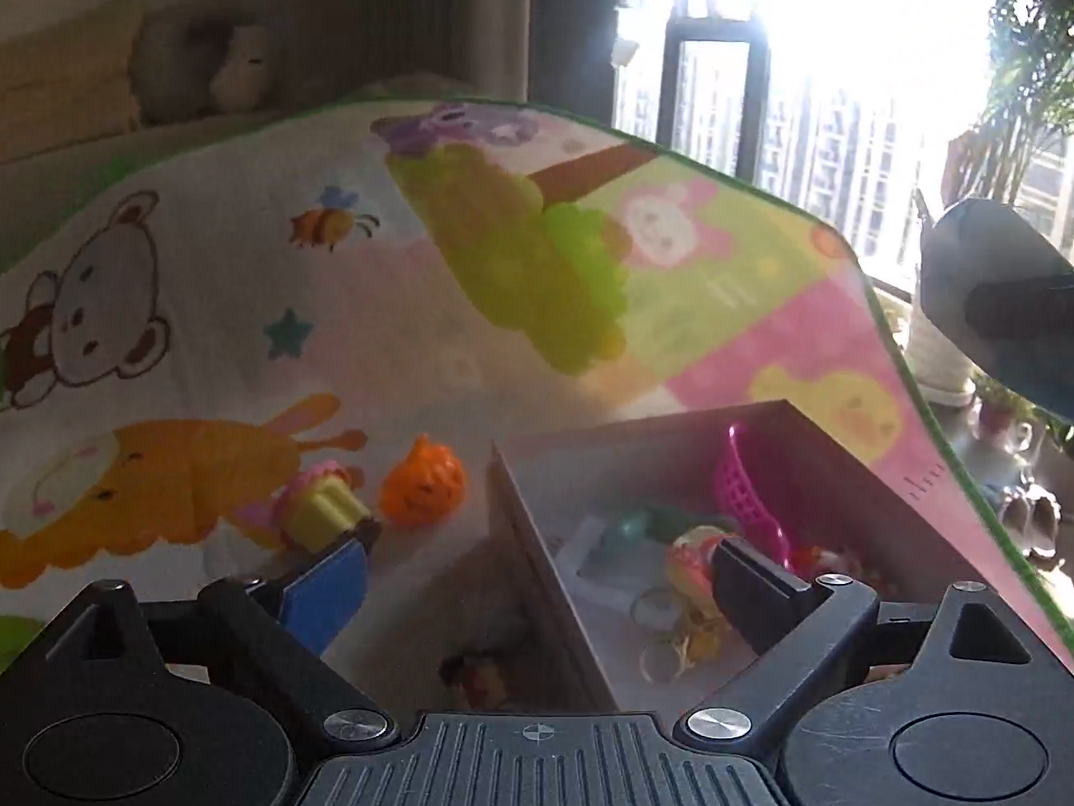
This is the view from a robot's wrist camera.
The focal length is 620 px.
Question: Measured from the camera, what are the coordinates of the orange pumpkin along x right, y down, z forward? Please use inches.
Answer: (-2.6, 2.0, 13.7)

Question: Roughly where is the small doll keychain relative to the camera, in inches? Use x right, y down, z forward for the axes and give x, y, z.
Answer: (-1.0, 4.6, 9.6)

